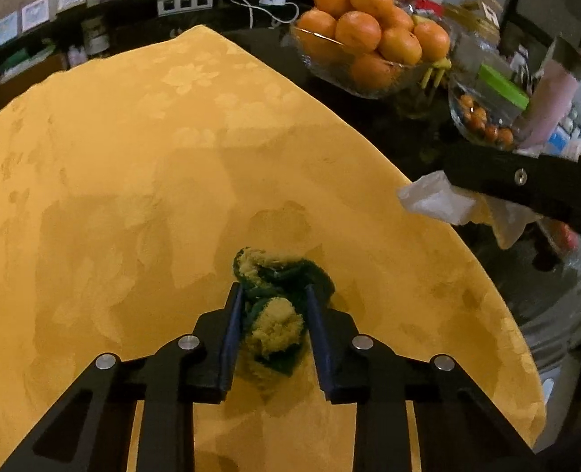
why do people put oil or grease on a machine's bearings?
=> it cuts down friction so the parts turn smoothly and wear out more slowly.
which of point [207, 246] and point [184, 57] does the camera see from farther away
=> point [184, 57]
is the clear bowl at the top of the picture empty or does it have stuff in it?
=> full of round orange fruit
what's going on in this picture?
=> black gripper fingers are over a small crumpled dark green and yellowish thing on a yellow surface, with a bowl of orange fruit and other containers in the background.
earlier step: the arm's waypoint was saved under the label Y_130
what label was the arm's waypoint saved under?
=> Y_130
